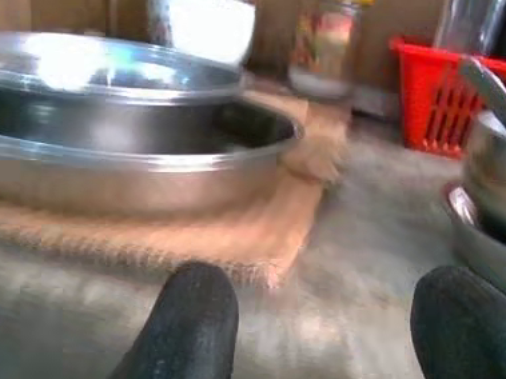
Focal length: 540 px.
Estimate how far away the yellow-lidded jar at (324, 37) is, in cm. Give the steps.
True size ≈ 6.5 cm
Opposite edges: (297, 31), (357, 44)
Size in the image = √((357 − 297)² + (44 − 31)²) = 61 px
Distance from the camera = focal length × true size / size in the image = 540 × 6.5 / 61 = 57.5 cm
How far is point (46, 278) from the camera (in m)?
0.19
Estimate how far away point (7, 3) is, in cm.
70.0
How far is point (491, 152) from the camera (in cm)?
22.5
